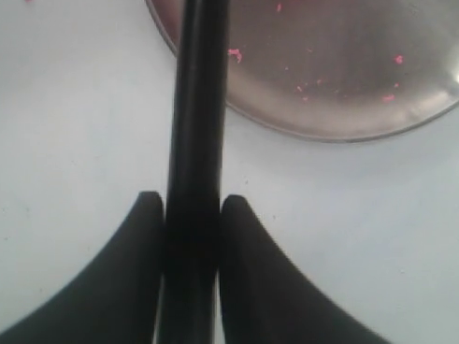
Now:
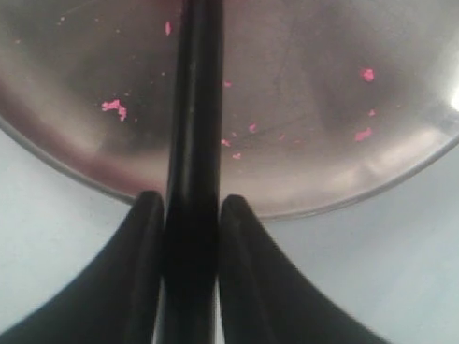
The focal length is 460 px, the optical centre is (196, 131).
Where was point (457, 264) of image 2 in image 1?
[439, 208]
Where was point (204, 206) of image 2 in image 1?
on the gripper
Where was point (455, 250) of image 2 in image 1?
[439, 199]
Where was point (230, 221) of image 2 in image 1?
on the gripper
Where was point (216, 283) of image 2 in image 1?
on the gripper
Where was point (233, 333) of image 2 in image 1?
on the gripper
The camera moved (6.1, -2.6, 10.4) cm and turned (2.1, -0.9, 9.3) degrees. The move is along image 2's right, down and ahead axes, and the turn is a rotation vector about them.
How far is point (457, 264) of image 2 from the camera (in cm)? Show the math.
In image 1: (439, 208)
Lens distortion: small
With the camera's turn undone = (439, 208) rotated by (-2.1, 0.9, -9.3) degrees = (460, 185)
Disparity in y = 185 - 264 = -79 px
Pixels from centre = 185 - 131 = 54 px
Depth = (focal length * move down - pixels from centre * move ahead) / disparity = (460 * (-2.6) - 54 * 10.4) / (-79) = (-1196 - 561.6) / (-79) = -1757.6 / (-79) = 22.2 cm
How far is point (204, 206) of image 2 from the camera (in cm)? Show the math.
In image 1: it moves with the camera, so can't triangulate
Depth ~ 11.0 cm
